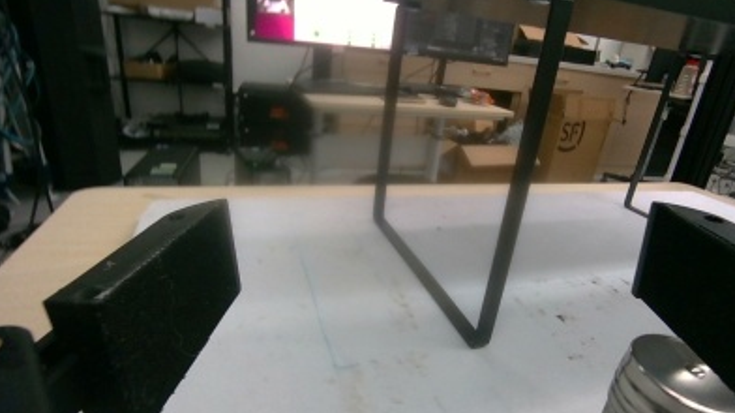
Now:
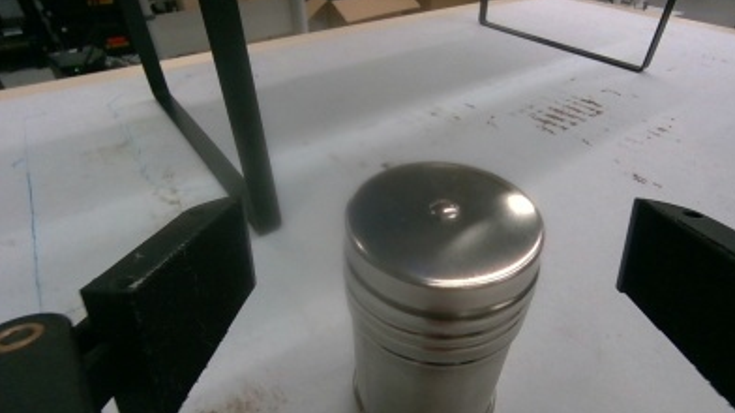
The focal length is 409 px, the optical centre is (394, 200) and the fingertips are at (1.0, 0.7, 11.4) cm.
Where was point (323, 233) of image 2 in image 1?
[519, 360]
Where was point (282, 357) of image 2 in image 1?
out of view
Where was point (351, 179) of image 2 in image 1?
[534, 321]
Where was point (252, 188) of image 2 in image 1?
[484, 312]
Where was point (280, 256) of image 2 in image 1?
[490, 369]
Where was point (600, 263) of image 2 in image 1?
out of view
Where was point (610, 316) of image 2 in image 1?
out of view
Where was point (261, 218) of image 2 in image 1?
[474, 335]
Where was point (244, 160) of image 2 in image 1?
[488, 292]
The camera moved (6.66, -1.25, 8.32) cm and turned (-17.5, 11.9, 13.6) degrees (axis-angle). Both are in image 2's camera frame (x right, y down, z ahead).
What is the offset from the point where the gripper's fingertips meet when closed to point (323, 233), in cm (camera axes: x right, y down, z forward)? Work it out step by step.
Match in image 1: (519, 360)
Lens distortion: small
With the camera's turn undone = (519, 360) rotated by (17.5, -11.9, -13.6) degrees = (443, 204)
Disparity in x = 443 - 323 = 120 px
Pixels from centre = 443 - 394 = 49 px
Depth = (focal length · move right - pixels from centre · move ahead) / disparity = (409 · 6.66 - 49 · 8.32) / 120 = (2723.94 - 407.68) / 120 = 2316.26 / 120 = 19.3 cm
Right of the camera = (x - centre x) · depth / focal length = (323 - 394) · 19.3 / 409 = -3.4 cm
Down from the camera = (y - centre y) · depth / focal length = (233 - 200) · 19.3 / 409 = 1.6 cm
Offset = (right, down, depth) - fingertips = (-3.4, 1.6, 19.3) - (1.0, 0.7, 11.4) = (-4.4, 0.9, 7.9) cm
Would the fingertips close on that exact spot? no
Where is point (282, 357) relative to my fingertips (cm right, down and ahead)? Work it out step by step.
Match in image 1: out of view, so can't triangulate
Depth by eye ≈ 14.2 cm
Right of the camera = (x - centre x) · depth / focal length = (282 - 394) · 14.2 / 409 = -3.9 cm
Down from the camera = (y - centre y) · depth / focal length = (357 - 200) · 14.2 / 409 = 5.5 cm
Offset = (right, down, depth) - fingertips = (-3.9, 5.5, 14.2) - (1.0, 0.7, 11.4) = (-4.9, 4.8, 2.8) cm
Would the fingertips close on that exact spot? no
